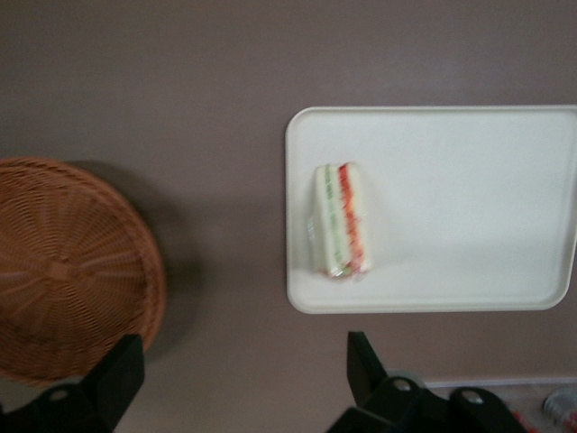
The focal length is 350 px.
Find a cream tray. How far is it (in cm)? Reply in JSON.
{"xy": [470, 198], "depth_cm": 45.1}
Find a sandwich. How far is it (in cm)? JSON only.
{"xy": [341, 219], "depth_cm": 39.5}
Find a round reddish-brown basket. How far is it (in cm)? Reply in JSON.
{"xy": [63, 270], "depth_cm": 45.4}
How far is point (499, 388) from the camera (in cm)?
51.2
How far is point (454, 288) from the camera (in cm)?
47.8
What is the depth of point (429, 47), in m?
0.414
